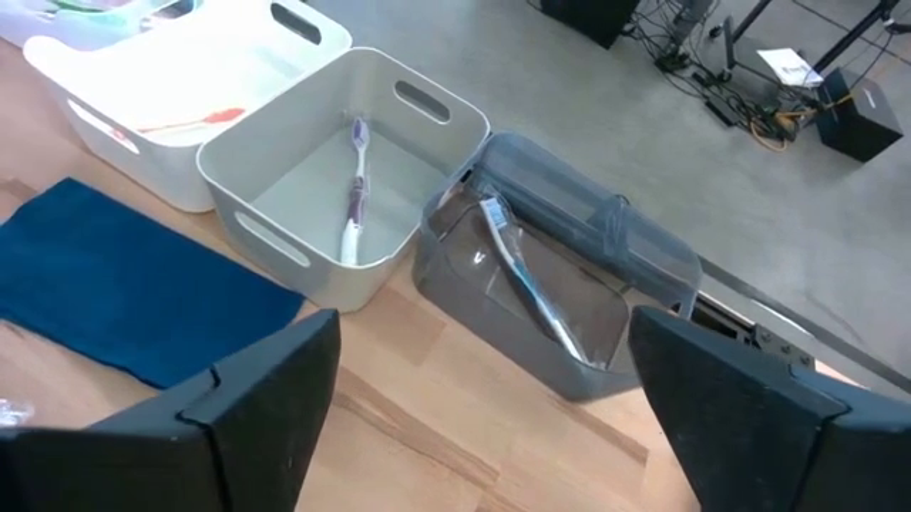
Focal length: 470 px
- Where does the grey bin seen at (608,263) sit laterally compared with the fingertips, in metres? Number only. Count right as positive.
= 0.130
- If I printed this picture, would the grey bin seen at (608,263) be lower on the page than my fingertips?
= no
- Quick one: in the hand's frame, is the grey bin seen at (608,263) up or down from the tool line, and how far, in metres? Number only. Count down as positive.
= 0.102
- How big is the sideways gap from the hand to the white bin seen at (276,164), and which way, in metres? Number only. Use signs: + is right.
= -0.154
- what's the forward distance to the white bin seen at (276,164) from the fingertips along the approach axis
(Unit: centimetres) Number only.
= 27.9
